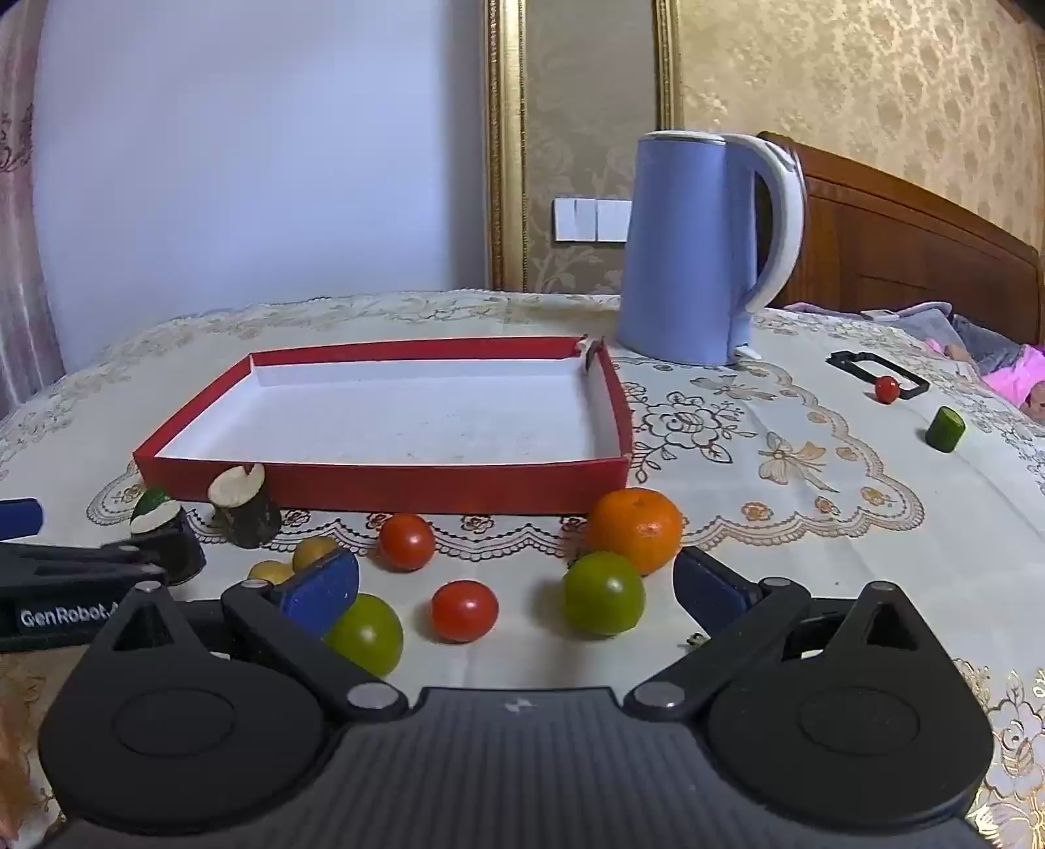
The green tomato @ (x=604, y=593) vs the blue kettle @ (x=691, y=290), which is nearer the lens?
The green tomato
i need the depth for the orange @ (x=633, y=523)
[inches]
8.1 inches
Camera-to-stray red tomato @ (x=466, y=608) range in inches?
7.0 inches
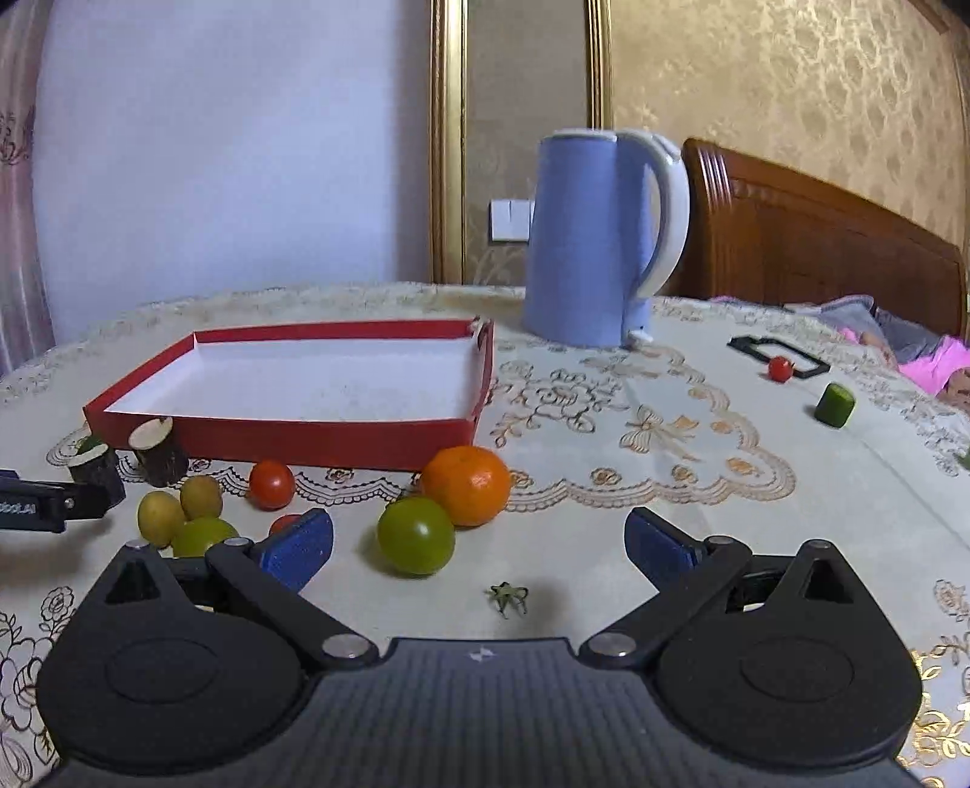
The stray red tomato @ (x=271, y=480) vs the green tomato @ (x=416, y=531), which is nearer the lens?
The green tomato
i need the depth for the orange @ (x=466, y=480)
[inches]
8.3 inches
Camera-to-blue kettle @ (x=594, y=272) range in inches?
17.0 inches
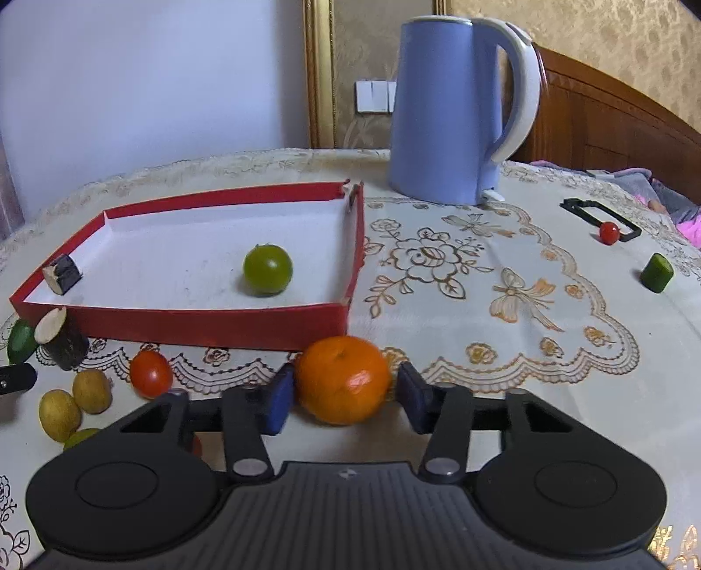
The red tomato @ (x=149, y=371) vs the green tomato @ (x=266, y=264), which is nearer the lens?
The red tomato
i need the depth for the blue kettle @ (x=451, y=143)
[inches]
12.8 inches
